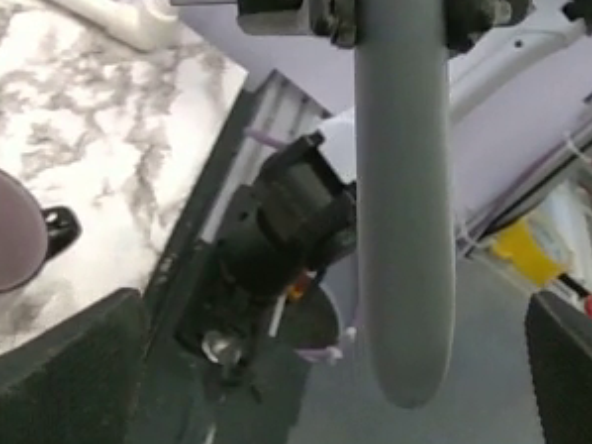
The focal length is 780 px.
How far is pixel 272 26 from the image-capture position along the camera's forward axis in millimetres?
151

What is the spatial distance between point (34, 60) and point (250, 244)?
242 millimetres

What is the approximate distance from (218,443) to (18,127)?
0.28m

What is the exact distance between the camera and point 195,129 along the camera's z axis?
2.440 feet

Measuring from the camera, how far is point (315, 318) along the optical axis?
0.69m

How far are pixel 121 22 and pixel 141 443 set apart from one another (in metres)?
0.40

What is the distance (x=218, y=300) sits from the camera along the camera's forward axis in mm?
615

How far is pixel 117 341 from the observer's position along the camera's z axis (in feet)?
0.45

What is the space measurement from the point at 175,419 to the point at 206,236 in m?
0.18

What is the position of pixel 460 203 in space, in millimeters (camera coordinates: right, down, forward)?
(199, -23, 924)

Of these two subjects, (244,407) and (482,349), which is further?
(482,349)

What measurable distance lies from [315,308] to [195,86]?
0.856 ft

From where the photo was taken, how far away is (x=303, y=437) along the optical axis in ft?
1.93

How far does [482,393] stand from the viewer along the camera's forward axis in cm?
76.7

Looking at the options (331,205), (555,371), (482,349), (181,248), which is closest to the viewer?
(555,371)

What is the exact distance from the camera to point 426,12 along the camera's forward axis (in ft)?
0.30

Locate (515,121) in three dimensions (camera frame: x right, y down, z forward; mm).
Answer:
(247, -113, 854)

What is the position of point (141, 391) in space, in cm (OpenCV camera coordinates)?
(-10.2, 11.3, 53.3)

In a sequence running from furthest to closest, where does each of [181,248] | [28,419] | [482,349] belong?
[482,349] > [181,248] > [28,419]

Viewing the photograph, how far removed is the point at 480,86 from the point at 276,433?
11.38 inches

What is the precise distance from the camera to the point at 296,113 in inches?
34.41

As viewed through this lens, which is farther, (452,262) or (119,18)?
(119,18)

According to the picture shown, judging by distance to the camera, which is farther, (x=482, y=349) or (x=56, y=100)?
(x=482, y=349)
